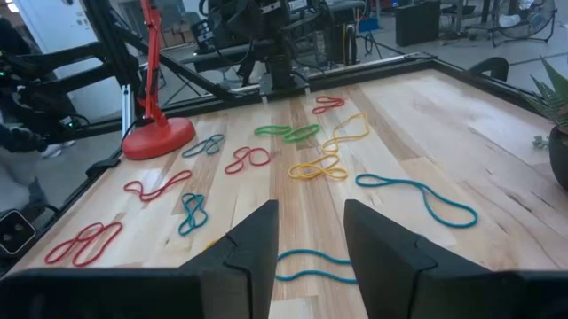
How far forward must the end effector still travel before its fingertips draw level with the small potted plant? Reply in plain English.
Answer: Looks like 187 mm.
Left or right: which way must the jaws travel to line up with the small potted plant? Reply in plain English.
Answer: From what I can see, right.
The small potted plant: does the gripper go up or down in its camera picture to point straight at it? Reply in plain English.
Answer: Should be up.
